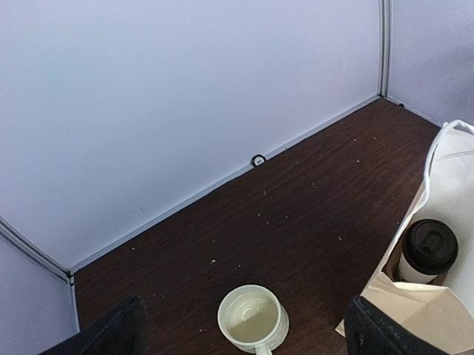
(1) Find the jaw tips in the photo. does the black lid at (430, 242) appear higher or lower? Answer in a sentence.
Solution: In the photo, the black lid at (430, 242) appears higher than the jaw tips.
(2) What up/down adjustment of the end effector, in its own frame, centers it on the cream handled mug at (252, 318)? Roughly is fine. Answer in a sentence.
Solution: The TCP, moving up or down in the tool frame to center on the cream handled mug at (252, 318), needs to go 26 centimeters down.
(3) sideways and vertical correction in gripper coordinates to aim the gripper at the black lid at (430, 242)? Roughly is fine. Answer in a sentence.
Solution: To line the gripper up with the black lid at (430, 242) in its own frame, it should move 25 centimeters to the right and 10 centimeters down.
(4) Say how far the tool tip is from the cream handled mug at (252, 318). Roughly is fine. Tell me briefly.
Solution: 32 centimeters in a straight line.
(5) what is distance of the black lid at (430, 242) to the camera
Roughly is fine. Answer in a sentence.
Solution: The black lid at (430, 242) sits about 27 centimeters away.
